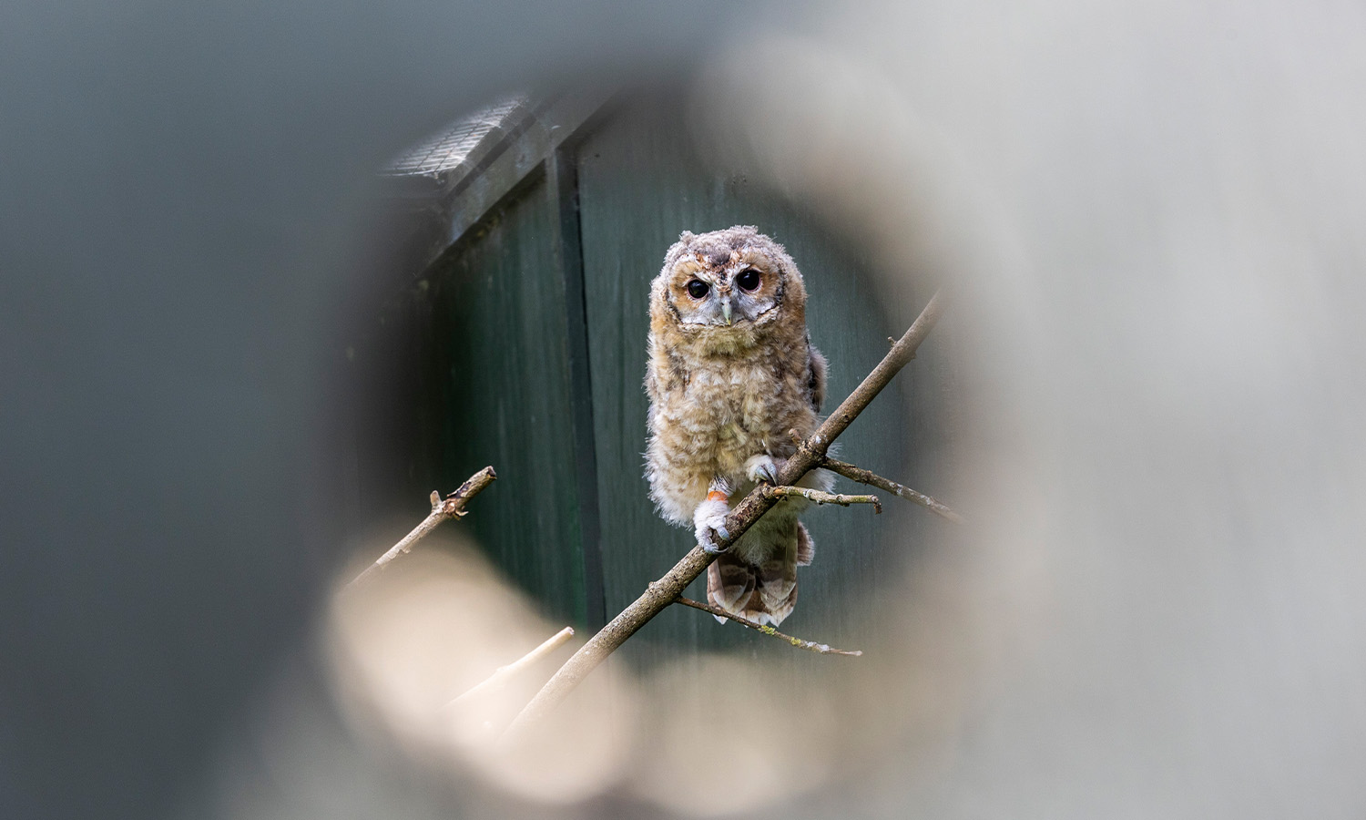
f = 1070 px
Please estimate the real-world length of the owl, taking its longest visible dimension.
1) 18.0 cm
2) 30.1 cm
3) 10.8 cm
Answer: 2
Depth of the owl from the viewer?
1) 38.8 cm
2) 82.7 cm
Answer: 2
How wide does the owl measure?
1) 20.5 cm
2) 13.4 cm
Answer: 2
